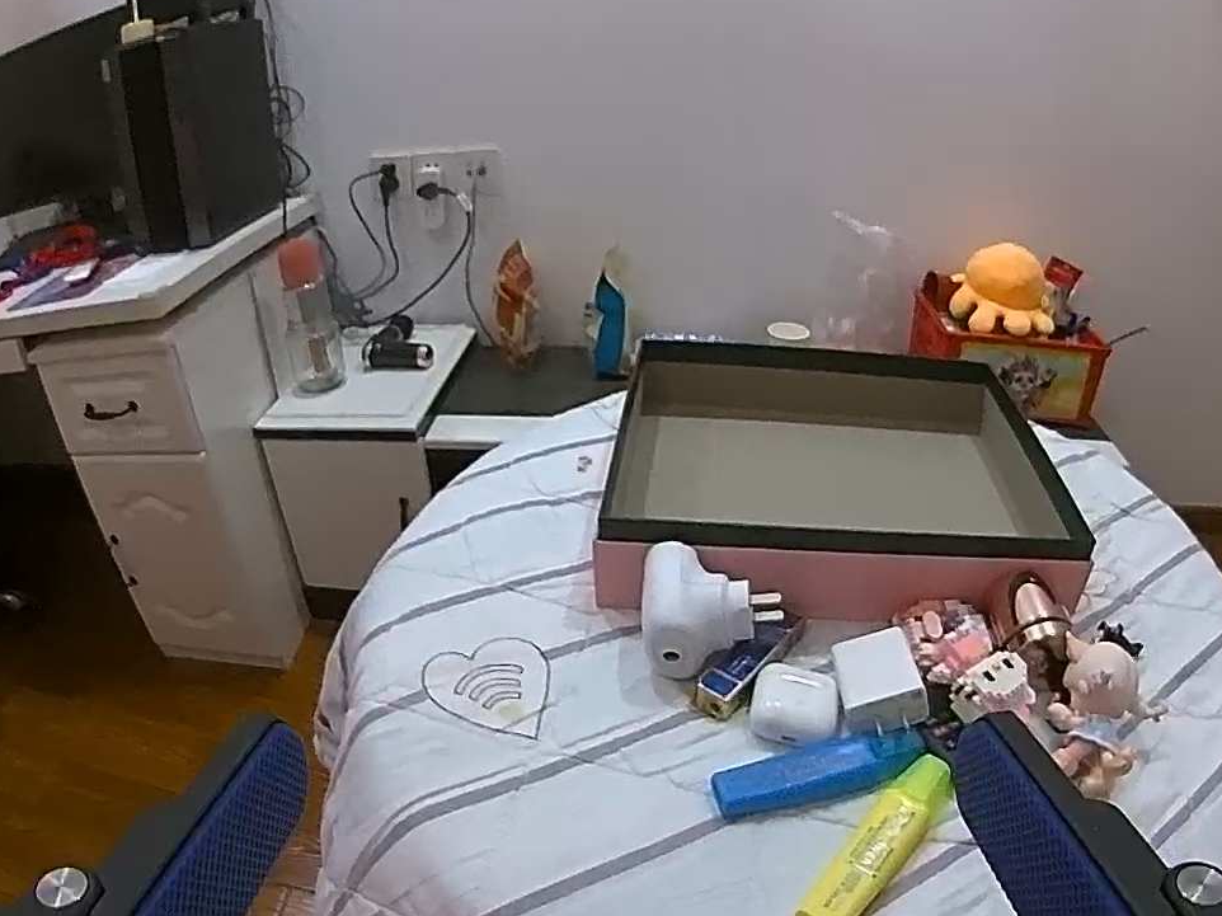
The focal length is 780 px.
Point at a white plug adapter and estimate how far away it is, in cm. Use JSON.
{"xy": [684, 607], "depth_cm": 37.2}
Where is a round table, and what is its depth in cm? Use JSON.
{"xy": [543, 877], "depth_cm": 29.3}
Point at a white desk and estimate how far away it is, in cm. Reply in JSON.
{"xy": [47, 319], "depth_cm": 92.7}
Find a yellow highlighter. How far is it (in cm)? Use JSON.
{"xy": [879, 845], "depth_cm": 28.9}
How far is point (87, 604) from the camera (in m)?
1.454
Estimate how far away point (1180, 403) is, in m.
1.425
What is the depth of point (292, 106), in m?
1.262
